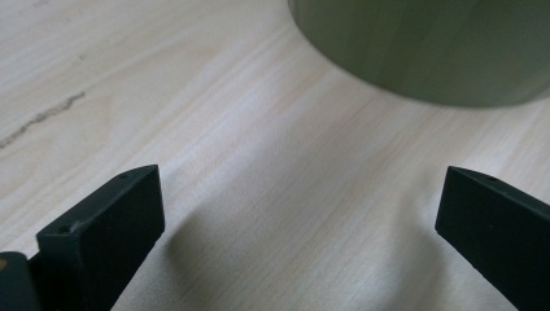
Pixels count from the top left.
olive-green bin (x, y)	430,44
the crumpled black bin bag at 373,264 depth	No crumpled black bin bag in view.
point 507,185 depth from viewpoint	7.1 centimeters.
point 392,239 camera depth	9.9 centimeters.
